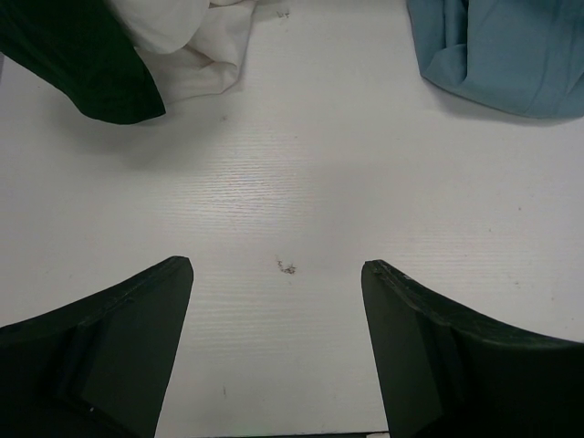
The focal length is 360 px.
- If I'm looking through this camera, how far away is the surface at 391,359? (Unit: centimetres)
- 10.8 centimetres.
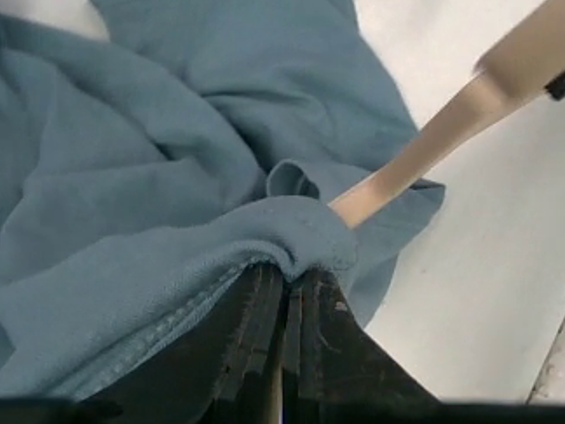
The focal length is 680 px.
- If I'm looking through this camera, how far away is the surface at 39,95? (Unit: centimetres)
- 42.4 centimetres.
